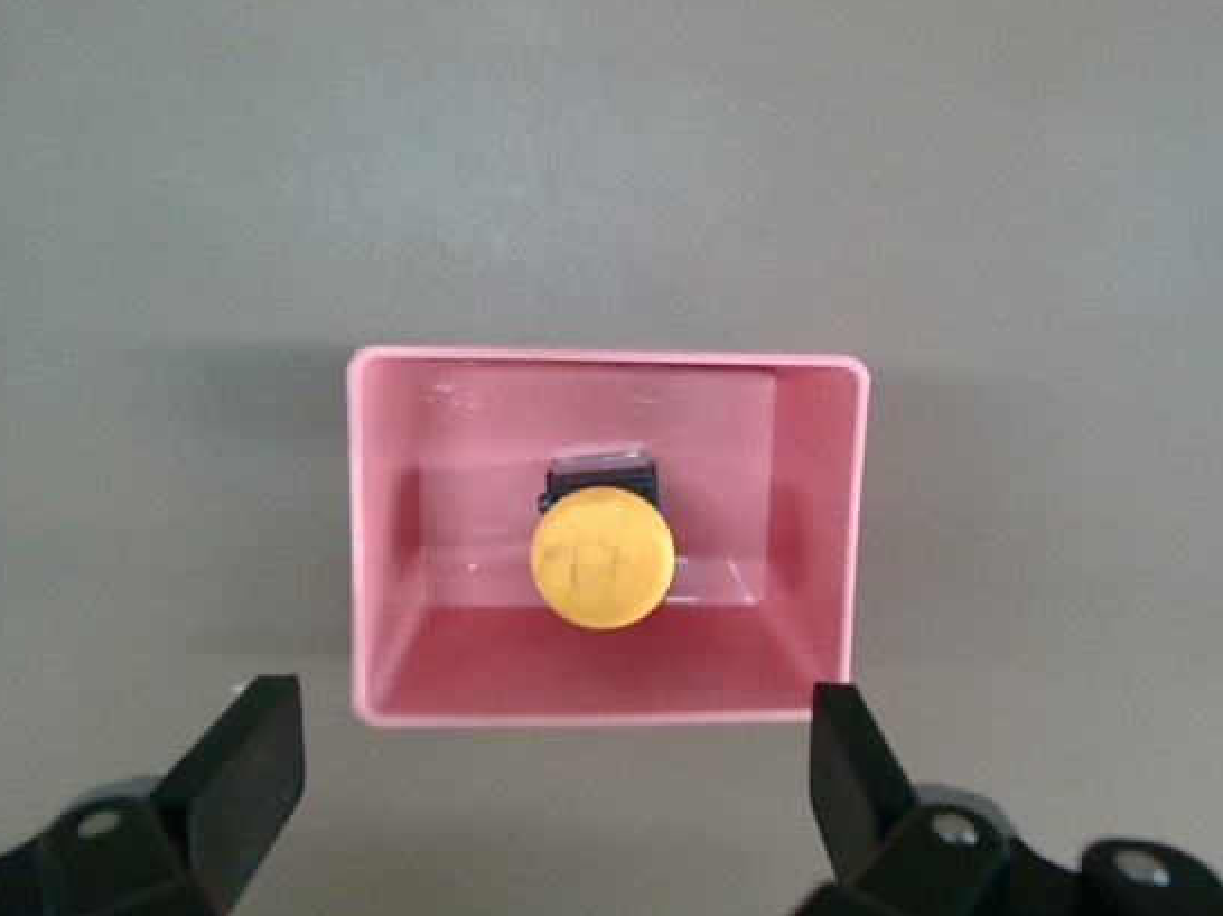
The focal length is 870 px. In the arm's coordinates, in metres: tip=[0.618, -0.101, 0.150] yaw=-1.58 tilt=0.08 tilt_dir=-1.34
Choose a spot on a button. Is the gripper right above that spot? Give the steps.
Button: pixel (601, 558)
Where the gripper would land: (557, 586)
Gap right in the picture ≈ 0.012 m
Gap up in the picture ≈ 0.008 m
Picture right, in the arm's axes = (cos(yaw), sin(yaw)) = (cos(-1.58), sin(-1.58)) = (-0.009, -1.000)
Picture up, in the arm's axes = (-sin(yaw), cos(yaw)) = (1.000, -0.009)
Move = gap right × picture right + gap up × picture up = 0.012 × (-0.009, -1.000) + 0.008 × (1.000, -0.009) = (0.008, -0.012) m
New position = tip + move = (0.618, -0.101) + (0.008, -0.012) = (0.626, -0.113) m
Length of the move = √(0.008² + (-0.012)²) = 0.014 m
Lined up (within 0.02 m)? 0.014 < 0.02, so yes
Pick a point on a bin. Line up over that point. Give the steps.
Bin: pixel (605, 697)
Where the gripper would land: (557, 586)
Gap right in the picture ≈ 0.014 m
Gap up in the picture ≈ -0.044 m
Picture right, in the arm's axes = (cos(yaw), sin(yaw)) = (cos(-1.58), sin(-1.58)) = (-0.009, -1.000)
Picture up, in the arm's axes = (-sin(yaw), cos(yaw)) = (1.000, -0.009)
Move = gap right × picture right + gap up × picture up = 0.014 × (-0.009, -1.000) + (-0.044) × (1.000, -0.009) = (-0.044, -0.014) m
New position = tip + move = (0.618, -0.101) + (-0.044, -0.014) = (0.574, -0.115) m
Length of the move = √((-0.044)² + (-0.014)²) = 0.046 m
Already lined up (within 0.02 m)? 0.046 ≥ 0.02, so no
